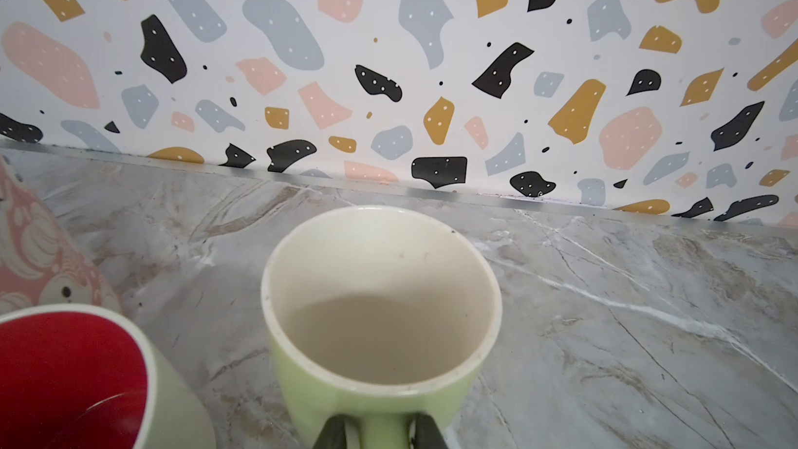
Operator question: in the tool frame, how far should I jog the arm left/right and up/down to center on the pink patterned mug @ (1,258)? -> The gripper should go 14 cm left and 3 cm up.
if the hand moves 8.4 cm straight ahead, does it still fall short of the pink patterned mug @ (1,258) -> No
